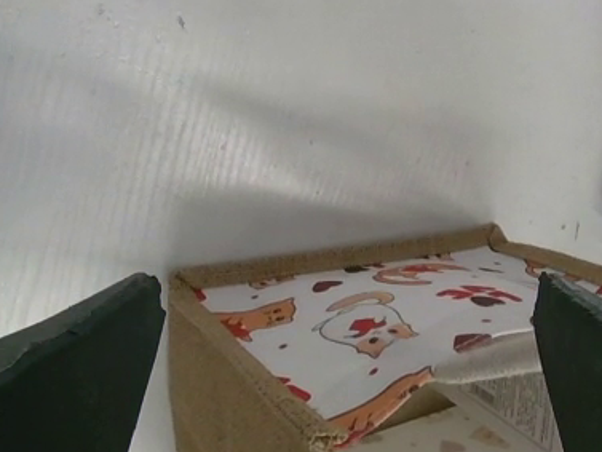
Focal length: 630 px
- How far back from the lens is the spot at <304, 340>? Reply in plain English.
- From where the picture was taken, the spot at <304, 340> is about 261 millimeters away.
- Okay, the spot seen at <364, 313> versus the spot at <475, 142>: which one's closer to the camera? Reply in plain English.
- Depth-wise, of the spot seen at <364, 313> and the spot at <475, 142>, the nearer is the spot seen at <364, 313>.
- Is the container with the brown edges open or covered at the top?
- It is open at the top.
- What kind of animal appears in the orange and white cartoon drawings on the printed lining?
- The drawings look like cartoon cats.
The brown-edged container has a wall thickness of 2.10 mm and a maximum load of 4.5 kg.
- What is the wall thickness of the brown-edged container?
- Its wall thickness is 2.10 mm.
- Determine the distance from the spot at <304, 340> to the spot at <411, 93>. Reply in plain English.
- The straight-line distance between the spot at <304, 340> and the spot at <411, 93> is 165 millimeters.
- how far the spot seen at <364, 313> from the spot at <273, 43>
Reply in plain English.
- The spot seen at <364, 313> and the spot at <273, 43> are 141 millimeters apart.
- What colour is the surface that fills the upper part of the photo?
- The surface is white or pale grey.
